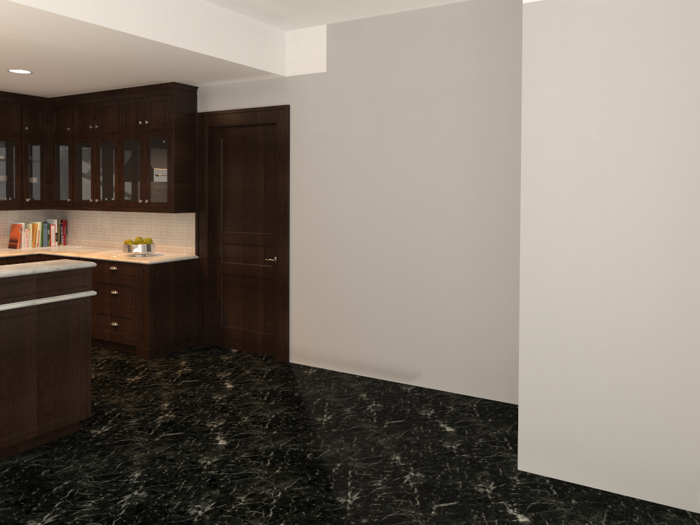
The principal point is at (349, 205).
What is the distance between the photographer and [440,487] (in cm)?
317

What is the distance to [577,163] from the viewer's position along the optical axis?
10.5 ft

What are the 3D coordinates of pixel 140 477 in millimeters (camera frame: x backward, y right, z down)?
(-3265, -1133, 1471)

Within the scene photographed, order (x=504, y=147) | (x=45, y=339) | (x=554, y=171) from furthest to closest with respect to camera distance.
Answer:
(x=504, y=147) → (x=45, y=339) → (x=554, y=171)

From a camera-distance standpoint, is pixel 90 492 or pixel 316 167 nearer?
pixel 90 492

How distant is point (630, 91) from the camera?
3.05 meters

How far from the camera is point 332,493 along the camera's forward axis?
3103mm

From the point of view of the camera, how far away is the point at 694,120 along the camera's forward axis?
9.54ft

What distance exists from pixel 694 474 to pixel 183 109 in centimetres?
496

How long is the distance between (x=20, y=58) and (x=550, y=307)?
4.32 metres

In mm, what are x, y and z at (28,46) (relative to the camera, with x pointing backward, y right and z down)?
(-4372, -2330, -1149)

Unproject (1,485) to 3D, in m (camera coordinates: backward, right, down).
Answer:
(-3.17, -1.83, 1.47)

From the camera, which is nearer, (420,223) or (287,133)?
(420,223)

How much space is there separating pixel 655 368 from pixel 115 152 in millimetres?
5256

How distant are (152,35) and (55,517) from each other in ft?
9.68

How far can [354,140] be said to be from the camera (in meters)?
5.09

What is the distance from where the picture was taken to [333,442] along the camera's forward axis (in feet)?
12.2

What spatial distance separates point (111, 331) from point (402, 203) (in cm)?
315

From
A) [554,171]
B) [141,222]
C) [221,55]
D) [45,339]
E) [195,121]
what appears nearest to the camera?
[554,171]

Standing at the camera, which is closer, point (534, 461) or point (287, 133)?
point (534, 461)

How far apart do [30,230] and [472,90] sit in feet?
16.8

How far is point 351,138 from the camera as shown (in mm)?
5110

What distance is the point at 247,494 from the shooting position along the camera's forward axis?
3085mm
